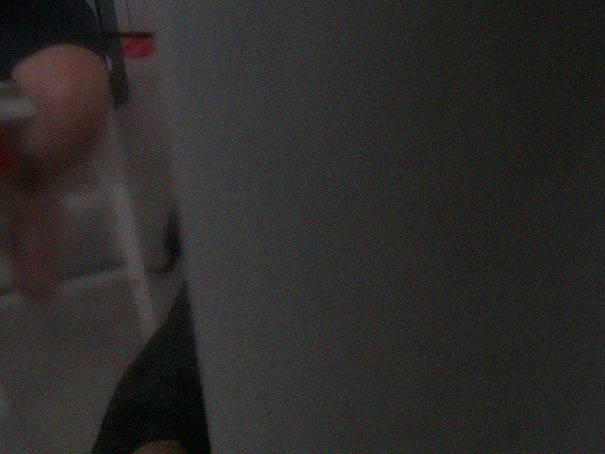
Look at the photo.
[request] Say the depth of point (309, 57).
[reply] The distance between the lens and point (309, 57) is 4.7cm.
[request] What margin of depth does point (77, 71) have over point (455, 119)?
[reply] The extra depth of point (77, 71) over point (455, 119) is 91.3cm.
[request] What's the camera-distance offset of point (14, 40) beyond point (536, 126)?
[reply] From the viewpoint, point (14, 40) is farther than point (536, 126) by approximately 89.7cm.
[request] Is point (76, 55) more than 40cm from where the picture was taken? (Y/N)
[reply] Y
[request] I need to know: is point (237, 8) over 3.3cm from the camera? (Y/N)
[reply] Y
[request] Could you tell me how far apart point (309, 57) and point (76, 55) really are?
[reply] In the real scene, point (309, 57) and point (76, 55) are separated by 101.9cm, point to point.
